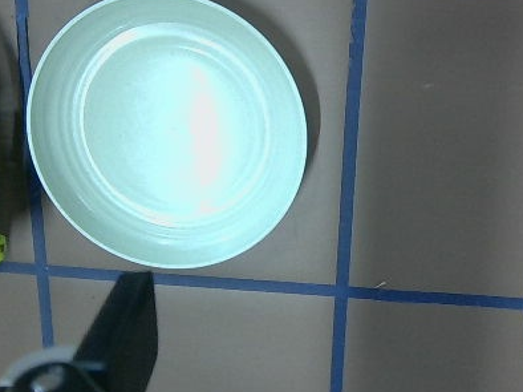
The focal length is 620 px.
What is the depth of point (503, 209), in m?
0.444
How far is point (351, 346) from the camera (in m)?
0.485
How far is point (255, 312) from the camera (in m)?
0.484
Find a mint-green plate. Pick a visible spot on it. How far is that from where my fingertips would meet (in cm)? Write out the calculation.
Where the fingertips would meet: pixel (340, 283), depth: about 15.9 cm
Mint-green plate: pixel (167, 128), depth: about 44.2 cm
Forward = object depth - fingertip depth = 44.2 - 15.9 = 28.3 cm
Right of the fingertips: about -10.2 cm
Down from the fingertips: about -4.1 cm
Distance = sqrt(forward^2 + right^2 + down^2) = sqrt(28.3^2 + (-10.2)^2 + (-4.1)^2) = 30.4 cm
